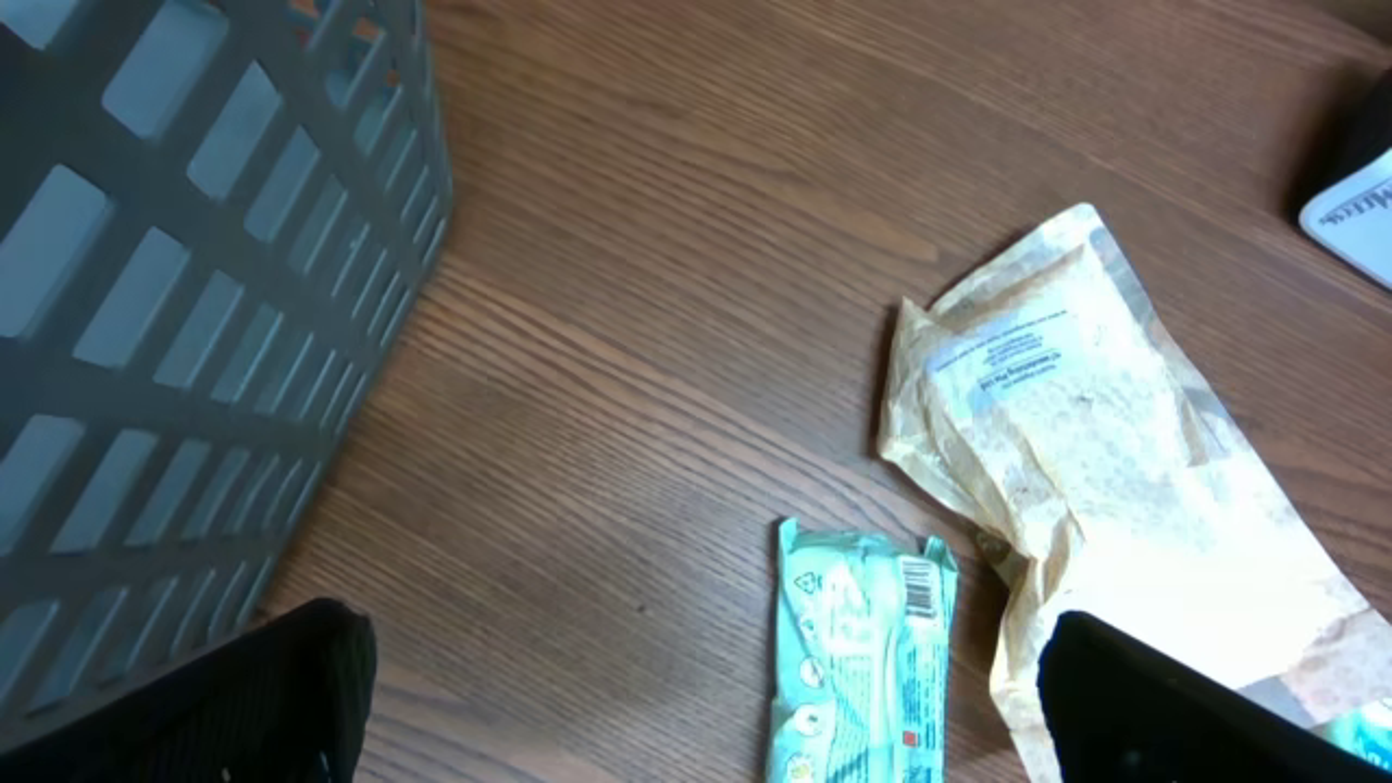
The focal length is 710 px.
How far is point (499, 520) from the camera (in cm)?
30.8
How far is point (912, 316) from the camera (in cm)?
32.8
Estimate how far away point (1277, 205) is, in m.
0.382
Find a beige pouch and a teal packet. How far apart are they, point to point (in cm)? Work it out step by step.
Beige pouch: pixel (1060, 427), depth ≈ 29.1 cm
Teal packet: pixel (866, 594), depth ≈ 29.6 cm
Offset in the image plane ≈ 10.6 cm
Depth offset = 29.6 - 29.1 = 0.5 cm
Total distance = sqrt(offset in the image plane^2 + depth offset^2) = sqrt(10.6^2 + 0.5^2) = 10.6 cm
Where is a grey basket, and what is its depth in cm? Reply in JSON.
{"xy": [229, 194], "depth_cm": 14.4}
